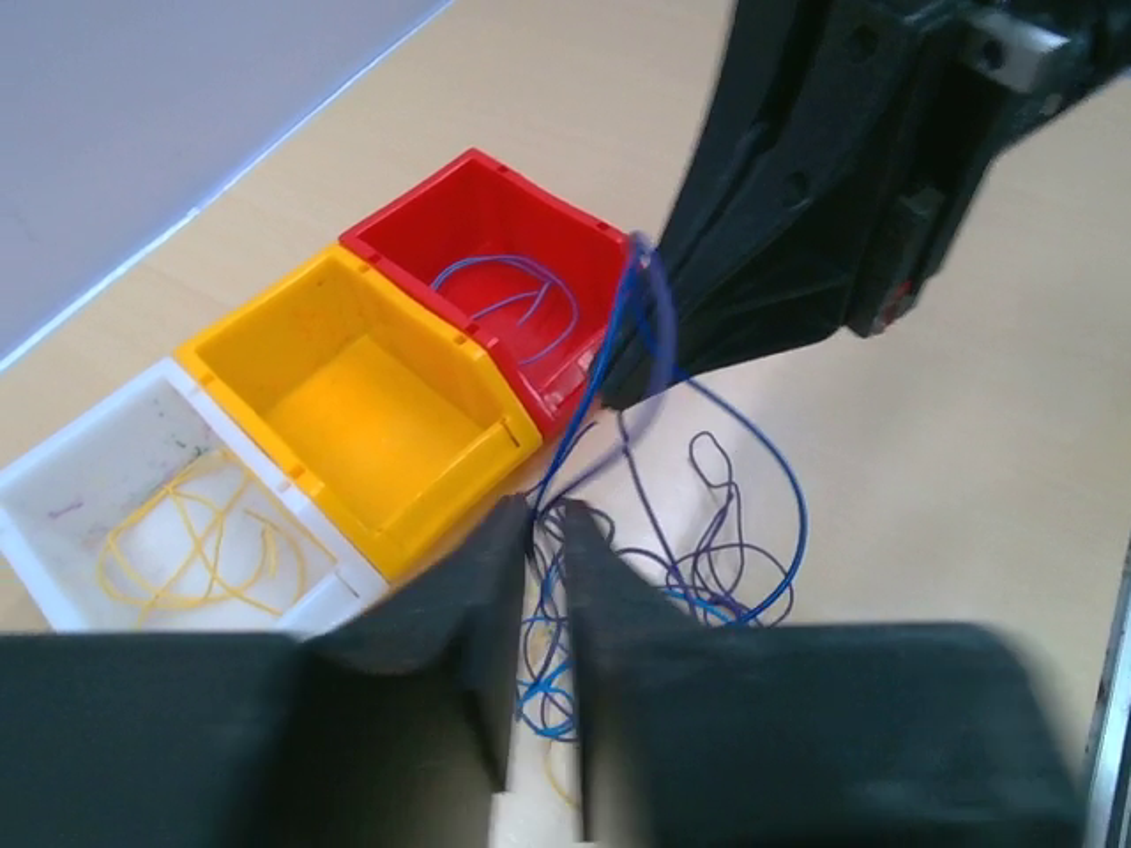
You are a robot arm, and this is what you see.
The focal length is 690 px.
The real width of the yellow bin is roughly 0.120 metres.
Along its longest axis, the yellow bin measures 0.181 metres.
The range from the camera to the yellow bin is 0.460 metres.
